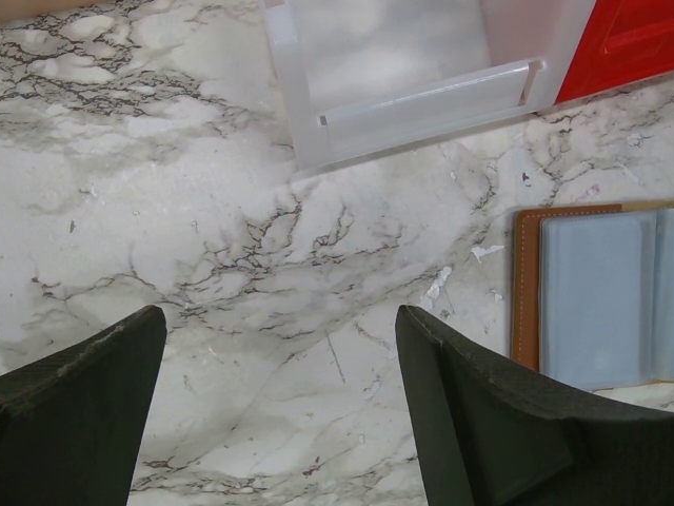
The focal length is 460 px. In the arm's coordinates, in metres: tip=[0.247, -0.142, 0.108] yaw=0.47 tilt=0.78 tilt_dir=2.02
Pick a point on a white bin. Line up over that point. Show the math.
White bin: pixel (403, 71)
Going straight down, the gripper lands at: (285, 276)
Offset right in the picture ≈ 0.061 m
Offset up in the picture ≈ 0.105 m
Picture right, in the arm's axes = (cos(yaw), sin(yaw)) = (cos(0.47), sin(0.47)) = (0.892, 0.453)
Picture up, in the arm's axes = (-sin(yaw), cos(yaw)) = (-0.453, 0.892)
Move = offset right * picture right + offset up * picture up = 0.061 * (0.892, 0.453) + 0.105 * (-0.453, 0.892) = (0.007, 0.121) m
Target = tip + move = (0.247, -0.142) + (0.007, 0.121) = (0.254, -0.021) m
Length of the move = sqrt(0.007^2 + 0.121^2) = 0.121 m
Lined up already (within 0.02 m)? 0.121 >= 0.02, so no
